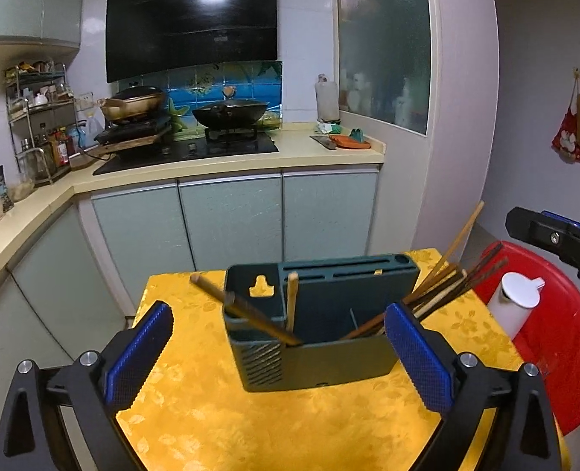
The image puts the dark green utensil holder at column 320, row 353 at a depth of 10 inches.
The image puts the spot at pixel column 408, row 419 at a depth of 10 inches.
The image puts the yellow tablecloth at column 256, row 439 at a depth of 10 inches.
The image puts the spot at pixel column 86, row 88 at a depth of 37 inches.
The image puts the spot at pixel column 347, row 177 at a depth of 38 inches.
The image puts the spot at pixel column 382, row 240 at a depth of 41 inches.
